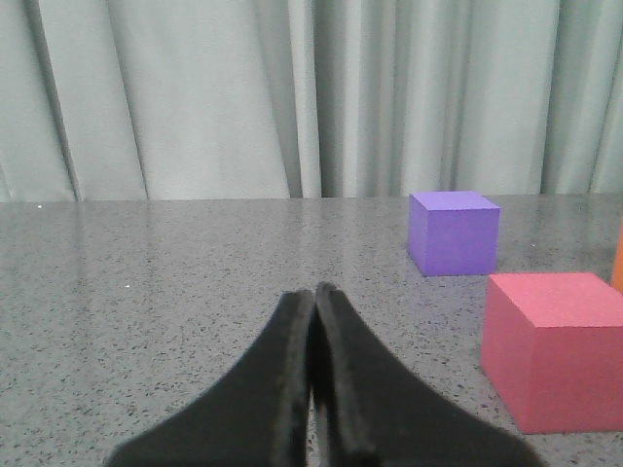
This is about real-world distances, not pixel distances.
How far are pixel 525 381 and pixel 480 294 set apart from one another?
152 millimetres

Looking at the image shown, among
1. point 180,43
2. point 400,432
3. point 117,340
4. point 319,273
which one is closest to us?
point 400,432

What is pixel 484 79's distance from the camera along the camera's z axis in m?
0.646

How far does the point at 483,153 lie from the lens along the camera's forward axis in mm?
674

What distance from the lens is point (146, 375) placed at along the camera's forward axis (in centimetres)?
28.4

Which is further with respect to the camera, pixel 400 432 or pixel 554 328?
pixel 554 328

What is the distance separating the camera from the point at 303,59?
0.607 metres

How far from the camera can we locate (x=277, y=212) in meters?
0.605

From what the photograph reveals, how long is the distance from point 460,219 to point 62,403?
308 millimetres

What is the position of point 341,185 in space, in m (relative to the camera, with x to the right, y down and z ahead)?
(0.042, -0.038, 0.689)

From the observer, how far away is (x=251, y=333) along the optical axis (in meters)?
0.327

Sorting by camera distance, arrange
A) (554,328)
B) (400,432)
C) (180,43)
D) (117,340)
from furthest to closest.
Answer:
(180,43) → (117,340) → (554,328) → (400,432)

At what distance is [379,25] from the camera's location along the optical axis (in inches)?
24.66

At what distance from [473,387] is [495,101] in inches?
18.87

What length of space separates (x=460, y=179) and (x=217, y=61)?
0.382 m

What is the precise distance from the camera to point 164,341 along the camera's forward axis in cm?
31.9

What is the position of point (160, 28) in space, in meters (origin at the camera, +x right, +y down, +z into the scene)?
(-0.192, -0.231, 0.607)

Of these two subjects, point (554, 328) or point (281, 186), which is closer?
point (554, 328)

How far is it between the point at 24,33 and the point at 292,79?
33.8 cm

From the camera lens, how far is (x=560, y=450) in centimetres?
22.3

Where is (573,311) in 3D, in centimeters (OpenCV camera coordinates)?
(12.5, 4.8, 23.1)

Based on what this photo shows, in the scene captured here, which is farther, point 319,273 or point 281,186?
point 281,186

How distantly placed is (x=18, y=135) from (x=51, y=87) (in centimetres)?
7.8
